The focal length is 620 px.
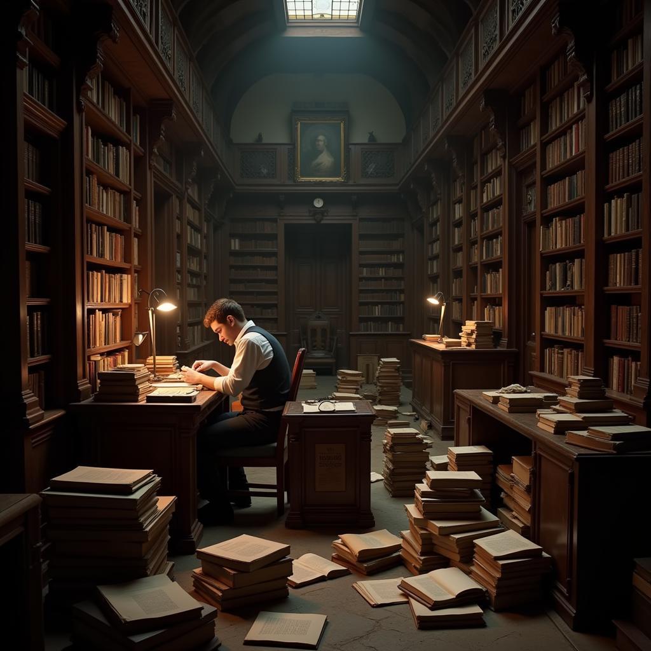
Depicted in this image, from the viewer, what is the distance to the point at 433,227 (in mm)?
9836

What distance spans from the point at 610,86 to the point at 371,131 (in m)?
7.94

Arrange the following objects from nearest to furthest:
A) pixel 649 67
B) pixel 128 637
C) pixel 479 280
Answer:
pixel 128 637
pixel 649 67
pixel 479 280

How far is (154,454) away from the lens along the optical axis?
11.5 ft

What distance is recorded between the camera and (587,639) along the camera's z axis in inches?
98.3

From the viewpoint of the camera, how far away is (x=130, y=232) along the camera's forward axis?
5.16 m

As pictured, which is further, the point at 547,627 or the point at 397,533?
the point at 397,533

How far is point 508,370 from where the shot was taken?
618 centimetres

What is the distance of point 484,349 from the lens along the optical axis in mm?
6270

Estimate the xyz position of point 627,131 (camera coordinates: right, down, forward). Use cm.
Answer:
(189, -121, 388)

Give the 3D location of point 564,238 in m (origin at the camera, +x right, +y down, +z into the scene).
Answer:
(1.91, -0.70, 4.93)

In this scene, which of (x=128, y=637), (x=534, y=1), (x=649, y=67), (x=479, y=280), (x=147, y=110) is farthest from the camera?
(x=479, y=280)

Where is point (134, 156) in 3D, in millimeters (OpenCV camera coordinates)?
(-1706, -1508, 5535)

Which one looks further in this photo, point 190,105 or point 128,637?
point 190,105

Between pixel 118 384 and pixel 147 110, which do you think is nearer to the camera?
pixel 118 384

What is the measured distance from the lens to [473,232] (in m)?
7.54

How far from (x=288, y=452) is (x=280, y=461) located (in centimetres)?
11

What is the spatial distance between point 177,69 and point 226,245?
5504 mm

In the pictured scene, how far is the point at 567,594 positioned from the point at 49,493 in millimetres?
2257

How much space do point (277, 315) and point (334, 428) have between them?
7993 mm

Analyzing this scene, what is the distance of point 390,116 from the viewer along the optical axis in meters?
11.7

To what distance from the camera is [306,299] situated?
1267 cm

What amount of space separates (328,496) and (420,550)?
0.82 metres
